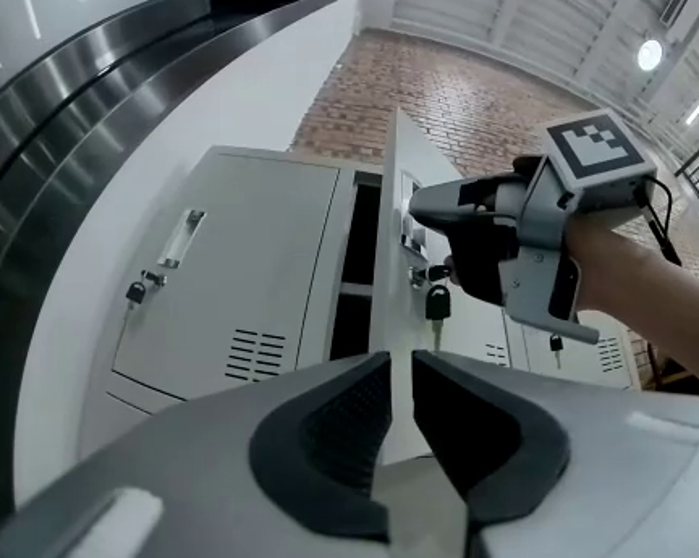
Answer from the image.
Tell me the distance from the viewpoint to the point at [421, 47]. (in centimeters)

The point at [421, 47] sits about 193.3 centimeters away.

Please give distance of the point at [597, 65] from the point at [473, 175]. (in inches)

170.0 inches or so.

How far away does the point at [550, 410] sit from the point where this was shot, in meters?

It's about 0.052 meters away.

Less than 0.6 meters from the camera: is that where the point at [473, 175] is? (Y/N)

N

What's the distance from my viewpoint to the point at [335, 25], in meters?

It's about 1.170 meters away.

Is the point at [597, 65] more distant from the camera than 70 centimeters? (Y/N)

Y

